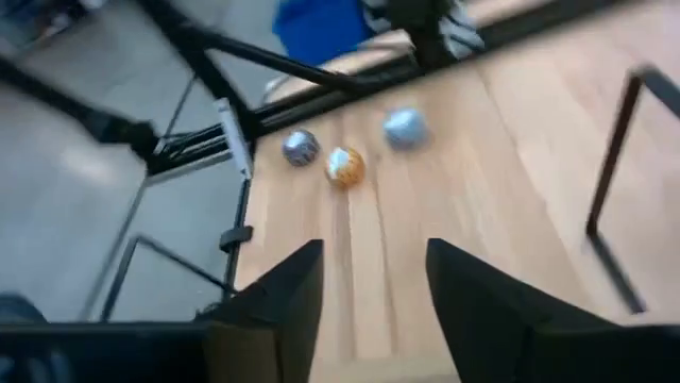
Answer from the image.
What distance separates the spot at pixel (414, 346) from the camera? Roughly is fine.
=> The depth is 36 cm.
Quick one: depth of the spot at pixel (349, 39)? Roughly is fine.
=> Approximately 209 cm.
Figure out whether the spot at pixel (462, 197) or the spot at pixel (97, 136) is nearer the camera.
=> The spot at pixel (462, 197), it seems.
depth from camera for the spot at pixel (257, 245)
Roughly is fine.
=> Estimated at 53 cm.
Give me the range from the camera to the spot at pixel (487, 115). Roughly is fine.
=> The spot at pixel (487, 115) sits about 49 cm away.
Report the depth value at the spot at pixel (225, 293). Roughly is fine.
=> I'd estimate 50 cm.
